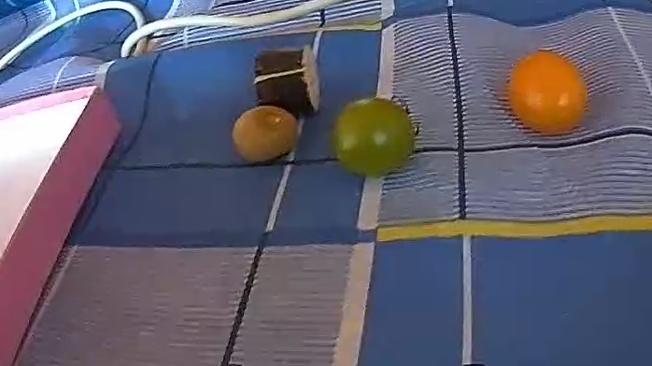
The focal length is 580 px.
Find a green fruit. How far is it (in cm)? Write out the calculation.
Pixel: (371, 132)
Opposite edges: (332, 136), (414, 136)
Size in the image = 414 − 332 = 82 px
Actual size ≈ 3.3 cm
Distance from the camera = focal length × actual size ÷ size in the image = 580 × 3.3 ÷ 82 = 23.3 cm
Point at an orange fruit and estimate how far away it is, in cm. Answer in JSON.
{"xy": [547, 89], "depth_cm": 22.4}
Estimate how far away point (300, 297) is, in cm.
20.1
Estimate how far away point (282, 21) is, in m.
0.329
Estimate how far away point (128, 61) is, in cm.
32.1
